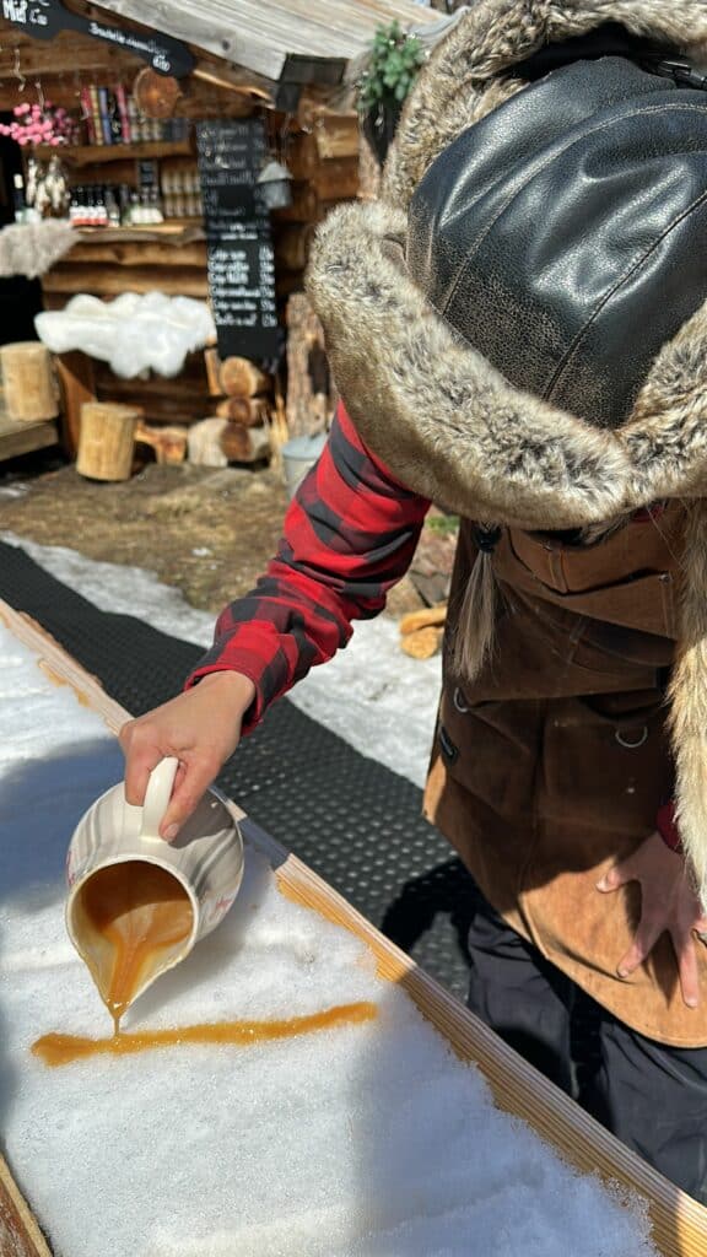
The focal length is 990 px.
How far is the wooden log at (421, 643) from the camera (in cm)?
420.7
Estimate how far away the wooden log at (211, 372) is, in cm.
627.0
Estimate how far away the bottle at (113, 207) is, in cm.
645.7
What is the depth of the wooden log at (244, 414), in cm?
636.3
